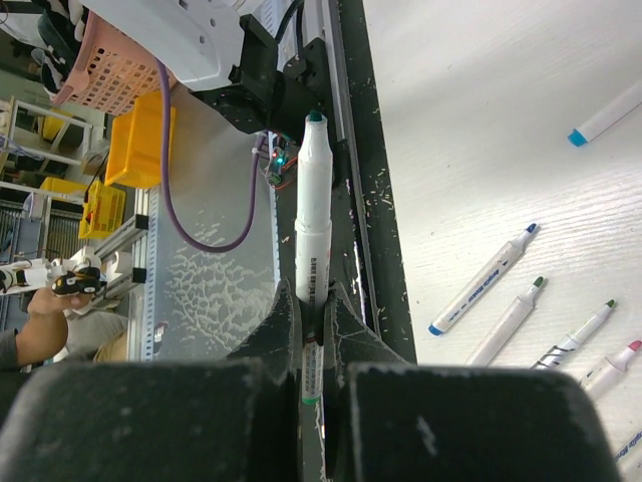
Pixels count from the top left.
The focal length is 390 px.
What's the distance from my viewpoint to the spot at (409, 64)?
14.9 in.

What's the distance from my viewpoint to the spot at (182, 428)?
Its depth is about 1.2 in.

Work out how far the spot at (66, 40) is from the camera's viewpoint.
It's about 27.4 in away.

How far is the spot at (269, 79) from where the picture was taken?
I'd say 14.4 in.

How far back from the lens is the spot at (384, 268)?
14.9 in.

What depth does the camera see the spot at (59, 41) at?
Estimated at 27.5 in.

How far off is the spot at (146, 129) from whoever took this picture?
Looks like 27.6 in.

